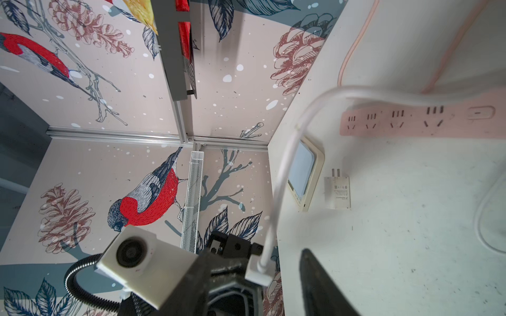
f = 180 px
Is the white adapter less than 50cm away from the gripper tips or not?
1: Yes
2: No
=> 1
